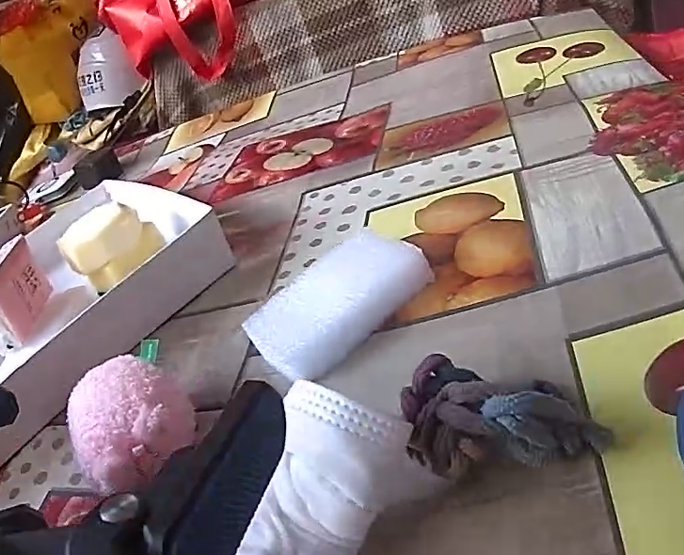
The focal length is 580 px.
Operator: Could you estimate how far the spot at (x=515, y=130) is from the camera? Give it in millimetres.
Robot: Looking through the camera, the spot at (x=515, y=130) is about 389 mm away.
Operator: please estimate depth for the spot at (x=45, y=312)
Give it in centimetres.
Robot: The range from the camera to the spot at (x=45, y=312) is 38.6 cm.
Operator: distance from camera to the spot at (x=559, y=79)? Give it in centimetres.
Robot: The estimated depth of the spot at (x=559, y=79) from the camera is 44.6 cm.
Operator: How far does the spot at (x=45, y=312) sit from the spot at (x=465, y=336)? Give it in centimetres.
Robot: A straight line from the spot at (x=465, y=336) to the spot at (x=45, y=312) would be 30.5 cm long.
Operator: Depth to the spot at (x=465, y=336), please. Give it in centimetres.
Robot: The spot at (x=465, y=336) lies at roughly 24.9 cm from the camera.
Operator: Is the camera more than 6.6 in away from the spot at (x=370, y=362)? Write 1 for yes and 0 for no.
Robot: 1
